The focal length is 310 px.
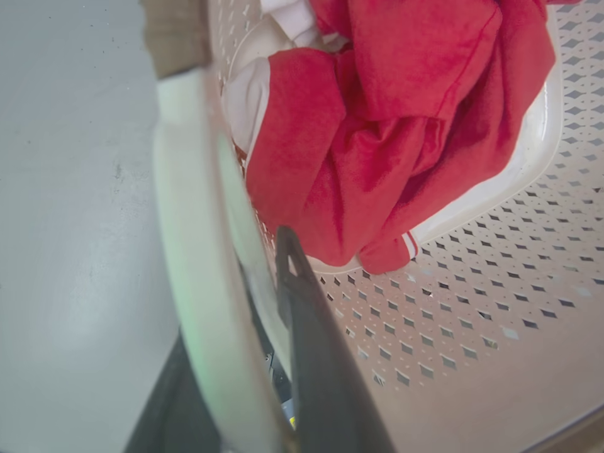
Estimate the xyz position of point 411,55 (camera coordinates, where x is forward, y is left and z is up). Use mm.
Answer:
(158, -55, 87)

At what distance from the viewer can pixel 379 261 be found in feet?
0.939

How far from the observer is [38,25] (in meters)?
0.338

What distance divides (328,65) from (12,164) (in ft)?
1.508

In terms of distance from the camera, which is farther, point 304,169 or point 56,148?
point 56,148

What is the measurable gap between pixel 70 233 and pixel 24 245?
0.234 feet

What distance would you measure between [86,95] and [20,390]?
389mm

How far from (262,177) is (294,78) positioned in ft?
0.189

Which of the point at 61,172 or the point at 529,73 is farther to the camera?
the point at 61,172

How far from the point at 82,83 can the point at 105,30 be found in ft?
0.248

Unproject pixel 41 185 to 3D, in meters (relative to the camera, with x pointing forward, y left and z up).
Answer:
(0.395, 0.369, 0.057)

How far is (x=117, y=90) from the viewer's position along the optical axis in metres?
0.391

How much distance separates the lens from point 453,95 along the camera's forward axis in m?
0.169

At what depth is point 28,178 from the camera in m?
0.387

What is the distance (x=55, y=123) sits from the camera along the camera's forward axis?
37.8 cm

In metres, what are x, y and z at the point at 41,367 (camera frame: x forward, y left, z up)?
(0.336, 0.311, -0.171)

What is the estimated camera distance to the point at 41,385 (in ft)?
1.118

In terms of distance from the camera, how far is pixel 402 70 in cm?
16.0

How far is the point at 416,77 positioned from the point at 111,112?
406 millimetres

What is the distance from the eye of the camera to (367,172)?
18.5cm

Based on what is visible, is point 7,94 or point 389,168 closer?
point 389,168
